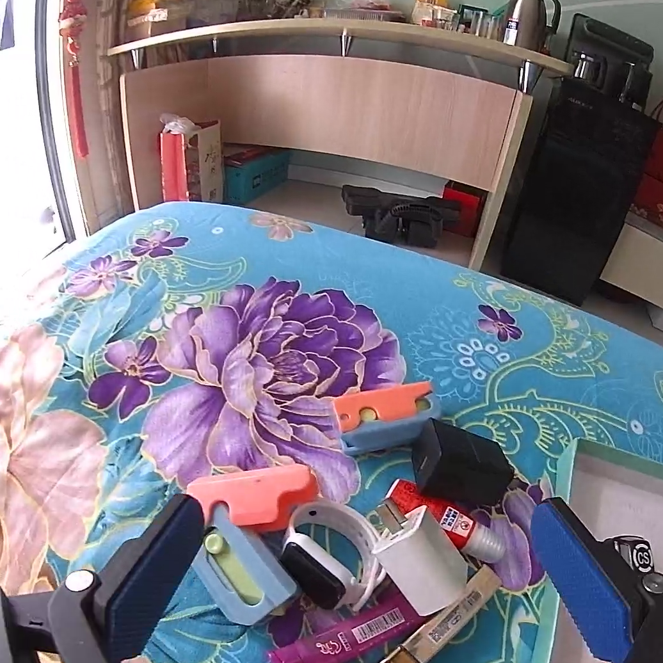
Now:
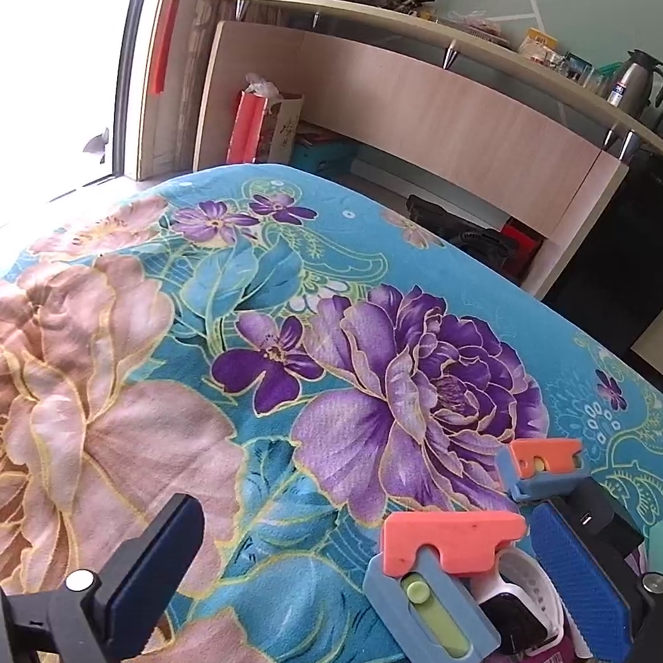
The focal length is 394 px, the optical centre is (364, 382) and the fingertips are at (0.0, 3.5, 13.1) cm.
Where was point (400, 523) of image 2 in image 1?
[198, 486]
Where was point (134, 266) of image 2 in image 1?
[37, 331]
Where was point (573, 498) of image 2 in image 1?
[418, 442]
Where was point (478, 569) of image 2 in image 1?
[263, 520]
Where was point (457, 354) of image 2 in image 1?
[302, 329]
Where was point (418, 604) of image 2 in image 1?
[215, 554]
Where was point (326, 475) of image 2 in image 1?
[162, 457]
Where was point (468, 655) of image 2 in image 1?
[260, 603]
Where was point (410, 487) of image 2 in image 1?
[233, 456]
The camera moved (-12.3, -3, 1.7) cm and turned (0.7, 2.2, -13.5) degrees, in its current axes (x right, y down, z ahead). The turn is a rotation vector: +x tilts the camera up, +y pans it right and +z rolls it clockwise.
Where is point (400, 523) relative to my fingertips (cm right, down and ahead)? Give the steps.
Match in image 1: (198, 486)
Lens distortion: too large to triangulate
Depth by eye ≈ 17.1 cm
Right of the camera ≈ 1.7 cm
Down from the camera ≈ 6.4 cm
Offset = (right, down, depth) - fingertips = (1.7, 6.4, 17.1) - (0.0, 3.5, 13.1) = (1.7, 2.9, 4.0) cm
Would closing now pinch that exact spot? no
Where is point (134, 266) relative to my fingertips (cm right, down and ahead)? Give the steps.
Match in image 1: (37, 331)
Lens distortion: too large to triangulate
Depth by eye ≈ 23.4 cm
Right of the camera ≈ -16.2 cm
Down from the camera ≈ -8.2 cm
Offset = (right, down, depth) - fingertips = (-16.2, -8.2, 23.4) - (0.0, 3.5, 13.1) = (-16.2, -11.7, 10.3) cm
Would closing now pinch that exact spot? no
